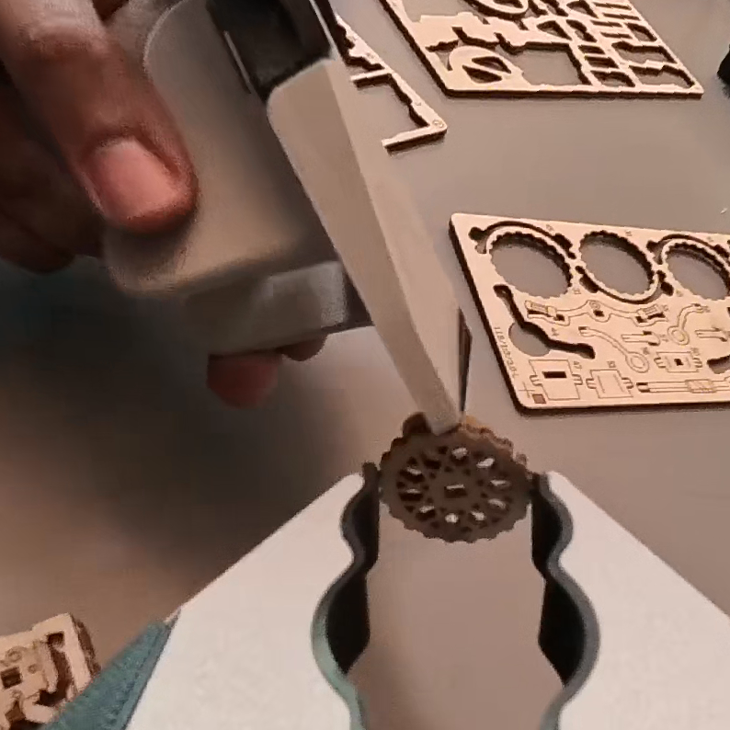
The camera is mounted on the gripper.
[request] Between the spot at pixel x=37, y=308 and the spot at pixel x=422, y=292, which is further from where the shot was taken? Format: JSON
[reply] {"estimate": "spot at pixel x=37, y=308"}
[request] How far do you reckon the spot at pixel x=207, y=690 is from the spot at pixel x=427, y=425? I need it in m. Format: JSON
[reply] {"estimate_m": 0.076}
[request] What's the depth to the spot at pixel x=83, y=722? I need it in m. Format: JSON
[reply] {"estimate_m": 0.077}
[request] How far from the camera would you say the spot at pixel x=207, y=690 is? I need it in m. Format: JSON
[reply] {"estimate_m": 0.080}
